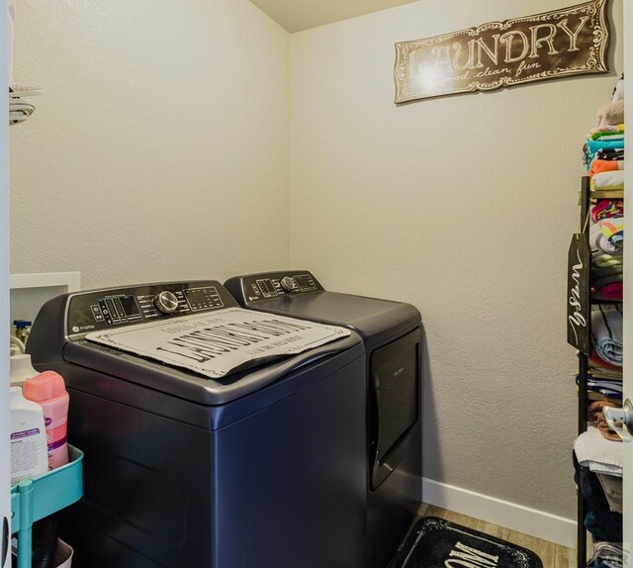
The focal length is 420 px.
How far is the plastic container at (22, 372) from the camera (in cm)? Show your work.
Opposite edges: (21, 354), (21, 386)
Real size ≈ 7.7 cm
Size in the image = 386 − 354 = 32 px
Depth = focal length × real size / size in the image = 420 × 7.7 / 32 = 101.1 cm
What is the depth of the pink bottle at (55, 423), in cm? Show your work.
Opposite edges: (37, 374), (67, 462)
Real size ≈ 20.5 cm
Size in the image = √((67 − 37)² + (462 − 374)²) = 93 px
Depth = focal length × real size / size in the image = 420 × 20.5 / 93 = 92.6 cm
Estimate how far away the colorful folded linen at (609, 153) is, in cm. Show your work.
Opposite edges: (584, 154), (623, 154)
Real size ≈ 11.5 cm
Size in the image = 623 − 584 = 39 px
Depth = focal length × real size / size in the image = 420 × 11.5 / 39 = 123.8 cm
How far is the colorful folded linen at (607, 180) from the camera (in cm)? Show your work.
Opposite edges: (590, 181), (624, 179)
Real size ≈ 9.3 cm
Size in the image = √((624 − 590)² + (181 − 179)²) = 34 px
Depth = focal length × real size / size in the image = 420 × 9.3 / 34 = 114.9 cm
